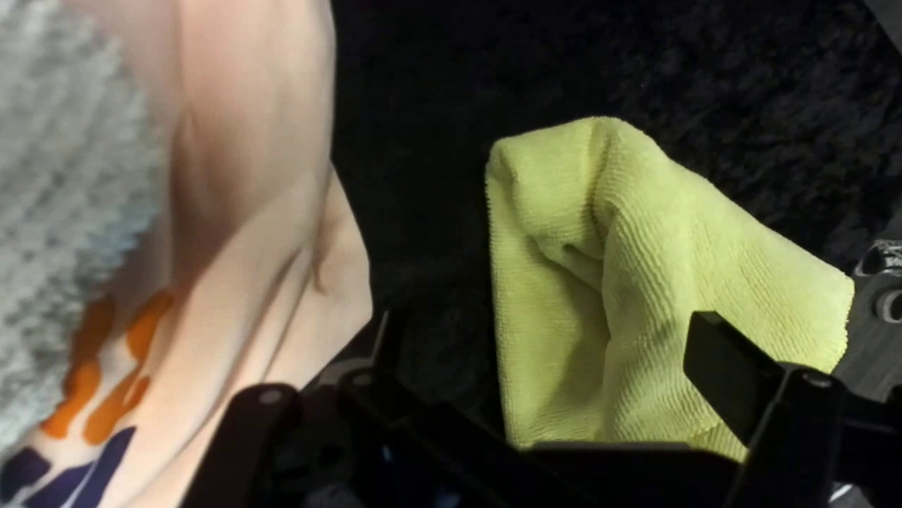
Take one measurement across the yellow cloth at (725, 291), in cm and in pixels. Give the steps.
Physical span ≈ 15.1 cm
Edge pixels: (491, 279), (852, 299)
Span in pixels = √((852 − 491)² + (299 − 279)²) = 362 px
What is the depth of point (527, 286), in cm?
20.1
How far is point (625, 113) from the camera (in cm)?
21.3
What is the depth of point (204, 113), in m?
0.136
